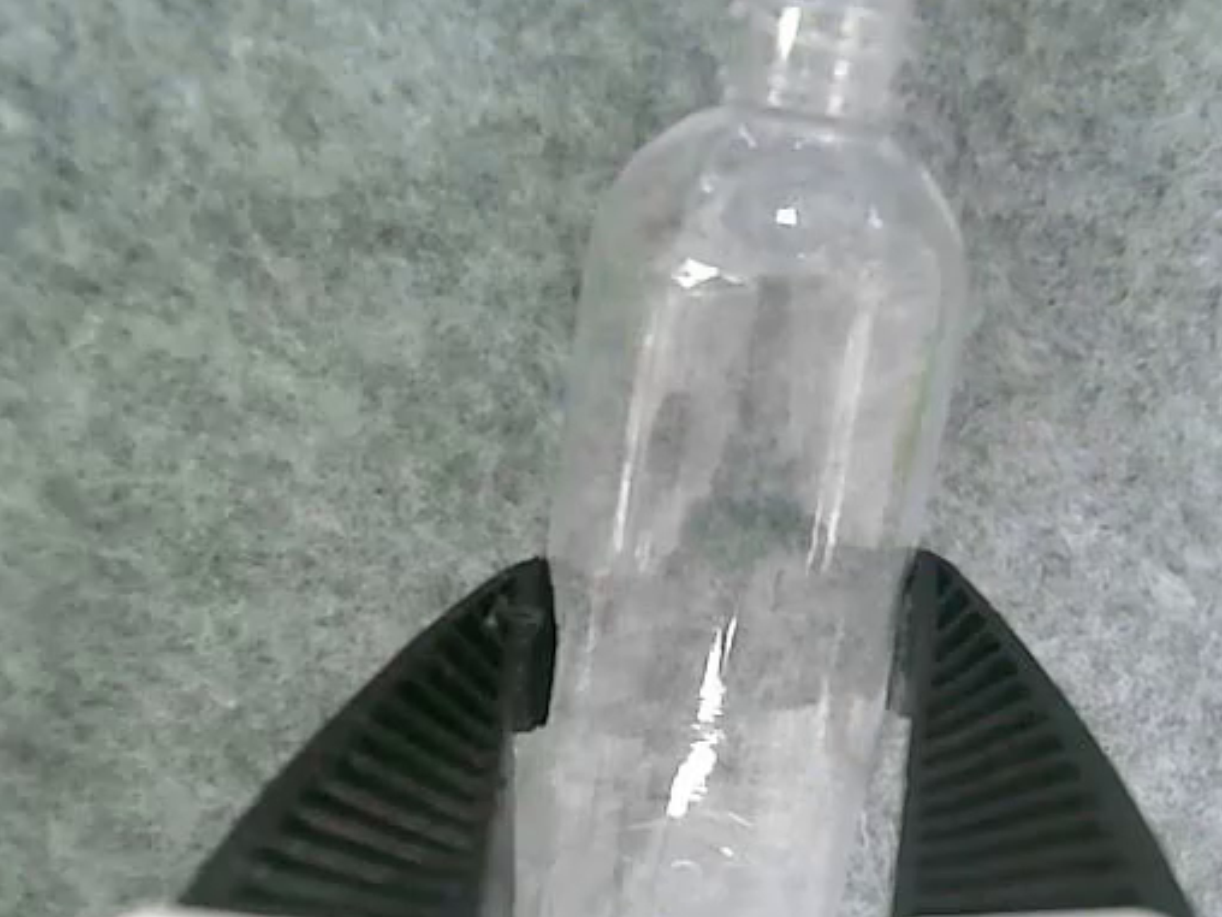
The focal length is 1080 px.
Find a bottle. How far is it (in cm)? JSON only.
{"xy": [773, 294], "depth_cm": 12.9}
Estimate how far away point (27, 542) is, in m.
0.130
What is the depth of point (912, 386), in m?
0.139
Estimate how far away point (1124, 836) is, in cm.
8.7
